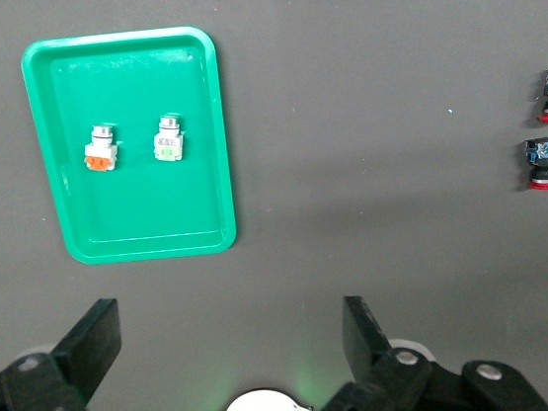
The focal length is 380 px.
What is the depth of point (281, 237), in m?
0.619
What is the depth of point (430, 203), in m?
0.607
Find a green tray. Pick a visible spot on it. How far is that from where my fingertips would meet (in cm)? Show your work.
Where the fingertips would meet: pixel (232, 322), depth ~ 16.4 cm
Green tray: pixel (149, 208), depth ~ 60.1 cm
Forward = object depth - fingertip depth = 60.1 - 16.4 = 43.7 cm
Right of the fingertips ~ -15.8 cm
Down from the fingertips ~ -1.4 cm
Total distance = sqrt(forward**2 + right**2 + down**2) = sqrt(43.7**2 + (-15.8)**2 + (-1.4)**2) = 46.5 cm
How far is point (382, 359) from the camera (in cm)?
11.0
